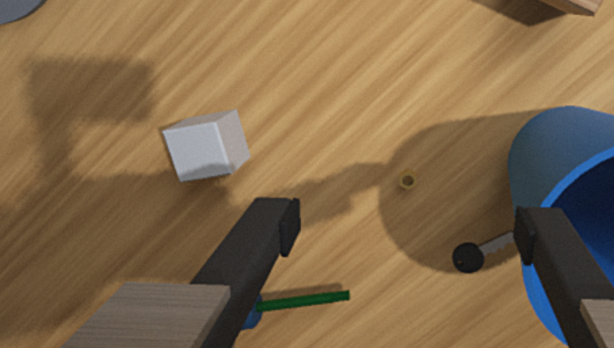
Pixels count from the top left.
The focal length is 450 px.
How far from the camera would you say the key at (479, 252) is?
25 centimeters from the camera.

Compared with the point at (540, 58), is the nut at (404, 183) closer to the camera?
No.

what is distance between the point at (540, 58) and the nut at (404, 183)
About 10 centimeters.

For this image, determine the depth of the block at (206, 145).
The depth is 24 centimeters.

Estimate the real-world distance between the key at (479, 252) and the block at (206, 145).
Approximately 16 centimeters.

